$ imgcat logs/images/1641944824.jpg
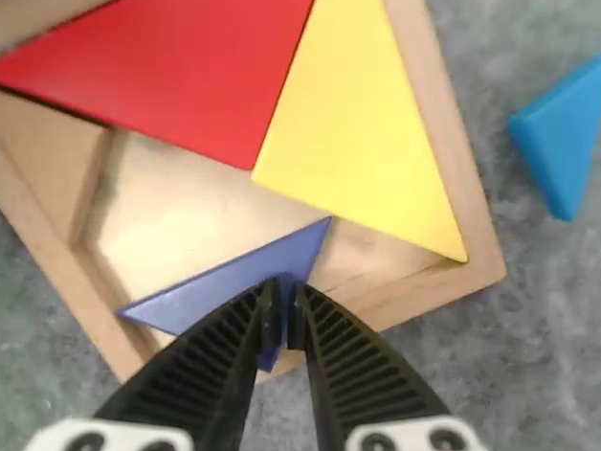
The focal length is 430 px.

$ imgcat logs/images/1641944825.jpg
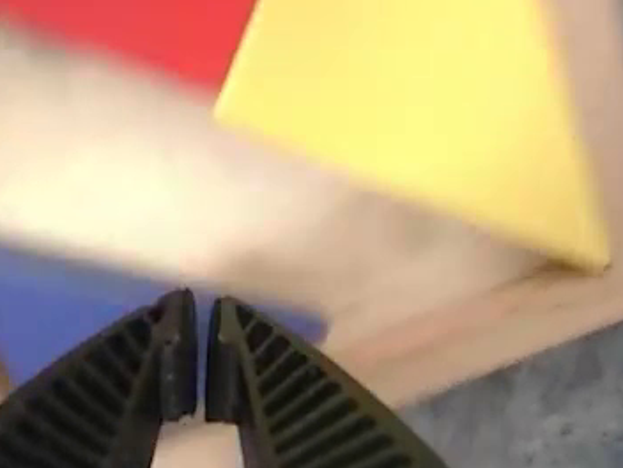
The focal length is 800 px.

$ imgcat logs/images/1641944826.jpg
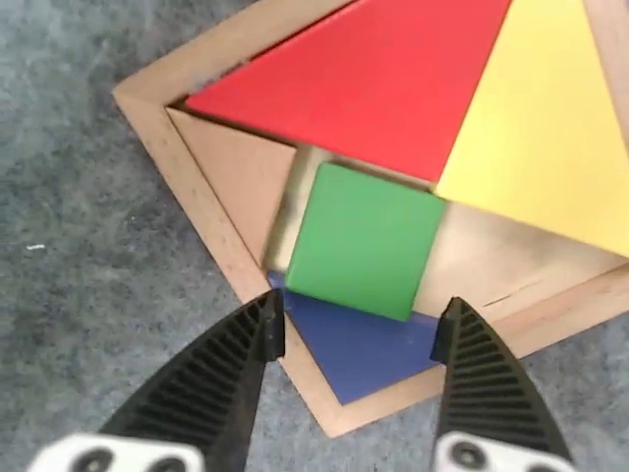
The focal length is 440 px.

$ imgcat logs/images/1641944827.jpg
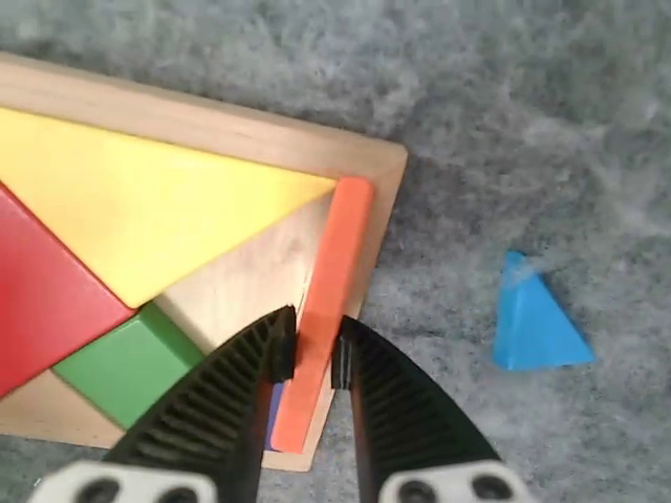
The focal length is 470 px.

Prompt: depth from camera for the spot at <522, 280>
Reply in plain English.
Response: Measured from the camera, the spot at <522, 280> is 133 mm away.

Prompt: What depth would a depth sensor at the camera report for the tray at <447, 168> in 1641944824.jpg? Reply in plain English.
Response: The camera is separated from the tray at <447, 168> in 1641944824.jpg by 120 mm.

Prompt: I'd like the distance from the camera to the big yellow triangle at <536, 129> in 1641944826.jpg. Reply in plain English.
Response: The depth of the big yellow triangle at <536, 129> in 1641944826.jpg is 117 mm.

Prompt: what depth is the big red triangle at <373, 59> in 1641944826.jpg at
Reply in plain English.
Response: Along the camera's viewing axis, the big red triangle at <373, 59> in 1641944826.jpg is 112 mm out.

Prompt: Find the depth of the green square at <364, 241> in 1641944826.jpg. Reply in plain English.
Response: The camera's distance to the green square at <364, 241> in 1641944826.jpg comes out to 123 mm.

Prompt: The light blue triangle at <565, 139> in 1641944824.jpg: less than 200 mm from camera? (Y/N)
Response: Y

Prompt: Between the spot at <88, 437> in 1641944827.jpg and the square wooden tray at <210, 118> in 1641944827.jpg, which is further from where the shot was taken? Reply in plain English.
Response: Of the square wooden tray at <210, 118> in 1641944827.jpg and the spot at <88, 437> in 1641944827.jpg, the one sitting further away is the spot at <88, 437> in 1641944827.jpg.

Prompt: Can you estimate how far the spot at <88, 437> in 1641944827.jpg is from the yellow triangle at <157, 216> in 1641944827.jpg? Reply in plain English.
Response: The distance separating the yellow triangle at <157, 216> in 1641944827.jpg and the spot at <88, 437> in 1641944827.jpg is roughly 89 mm.

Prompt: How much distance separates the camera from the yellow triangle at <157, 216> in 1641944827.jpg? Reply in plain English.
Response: The yellow triangle at <157, 216> in 1641944827.jpg sits 120 mm from the camera.

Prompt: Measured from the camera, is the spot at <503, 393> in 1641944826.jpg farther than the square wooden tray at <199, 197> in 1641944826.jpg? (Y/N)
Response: N

